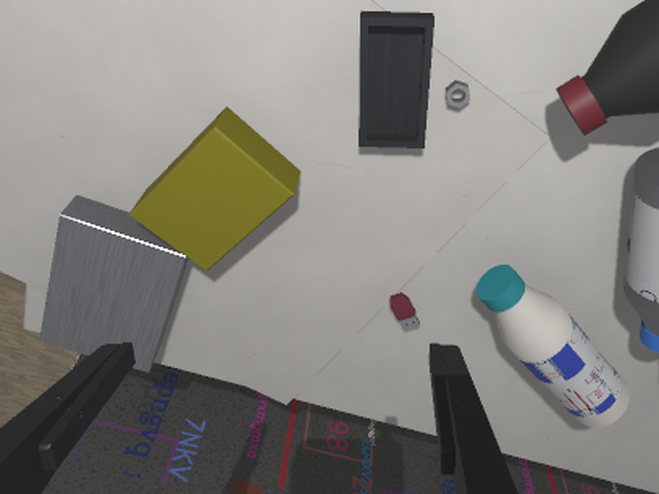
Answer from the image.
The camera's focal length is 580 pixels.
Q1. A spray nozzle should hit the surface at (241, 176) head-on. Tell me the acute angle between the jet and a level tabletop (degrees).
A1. 90 degrees

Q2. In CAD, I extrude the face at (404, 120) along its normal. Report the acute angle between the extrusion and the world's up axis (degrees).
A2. 0 degrees

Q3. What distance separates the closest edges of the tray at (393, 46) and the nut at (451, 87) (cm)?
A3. 1 centimetre

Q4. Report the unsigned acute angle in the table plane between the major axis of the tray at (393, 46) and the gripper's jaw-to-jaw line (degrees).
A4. 87 degrees

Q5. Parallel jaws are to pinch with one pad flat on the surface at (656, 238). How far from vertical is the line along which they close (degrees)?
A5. 50 degrees

